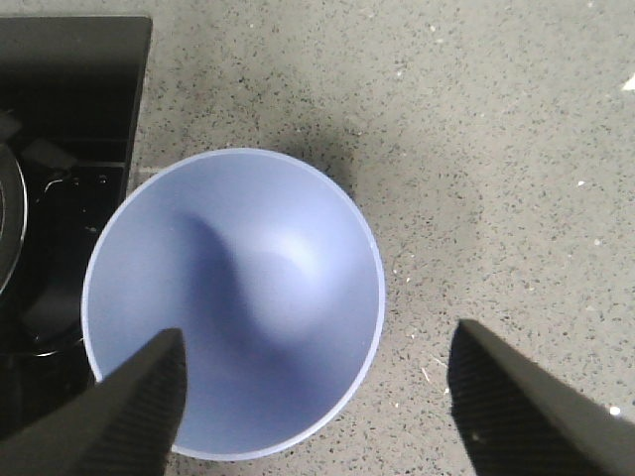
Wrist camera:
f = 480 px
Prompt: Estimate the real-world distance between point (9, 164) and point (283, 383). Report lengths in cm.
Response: ~23.8 centimeters

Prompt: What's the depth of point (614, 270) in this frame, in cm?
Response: ~29.2 centimeters

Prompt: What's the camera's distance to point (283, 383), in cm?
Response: ~27.0 centimeters

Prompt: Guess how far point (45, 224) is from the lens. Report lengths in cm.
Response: ~32.9 centimeters

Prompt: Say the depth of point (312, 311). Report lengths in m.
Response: ~0.289 meters

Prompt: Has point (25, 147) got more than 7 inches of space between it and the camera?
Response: yep

